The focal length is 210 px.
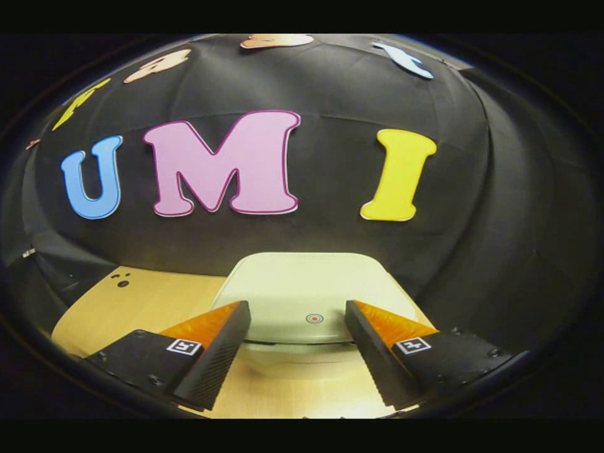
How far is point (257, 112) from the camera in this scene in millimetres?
343

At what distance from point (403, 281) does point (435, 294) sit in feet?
0.79

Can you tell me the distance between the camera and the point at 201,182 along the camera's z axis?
405mm

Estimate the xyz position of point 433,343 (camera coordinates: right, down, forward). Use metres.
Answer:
(0.067, 0.066, 0.066)

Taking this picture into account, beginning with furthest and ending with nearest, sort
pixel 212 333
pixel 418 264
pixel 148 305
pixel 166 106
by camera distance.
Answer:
1. pixel 418 264
2. pixel 148 305
3. pixel 166 106
4. pixel 212 333

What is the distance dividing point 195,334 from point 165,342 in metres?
0.02

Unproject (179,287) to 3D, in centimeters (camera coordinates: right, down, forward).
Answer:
(-44.5, 24.9, 59.1)

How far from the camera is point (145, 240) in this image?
0.49 metres

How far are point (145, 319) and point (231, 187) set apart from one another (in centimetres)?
52.0

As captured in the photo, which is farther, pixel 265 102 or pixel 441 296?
pixel 441 296

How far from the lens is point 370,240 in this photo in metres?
0.56

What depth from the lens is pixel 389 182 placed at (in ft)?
1.50

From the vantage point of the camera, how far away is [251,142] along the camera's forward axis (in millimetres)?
373

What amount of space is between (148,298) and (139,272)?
0.800 ft

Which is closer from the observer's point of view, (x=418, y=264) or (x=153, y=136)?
(x=153, y=136)

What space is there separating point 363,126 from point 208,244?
536mm

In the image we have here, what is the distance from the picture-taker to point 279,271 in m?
0.27

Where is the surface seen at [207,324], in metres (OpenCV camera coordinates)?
(-0.060, 0.071, 0.102)

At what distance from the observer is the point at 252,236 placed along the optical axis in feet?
1.70

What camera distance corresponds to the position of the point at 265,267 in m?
0.28

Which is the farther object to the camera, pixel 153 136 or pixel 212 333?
pixel 153 136

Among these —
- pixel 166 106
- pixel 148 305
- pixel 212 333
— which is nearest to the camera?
pixel 212 333

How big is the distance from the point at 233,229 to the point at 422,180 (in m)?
0.54
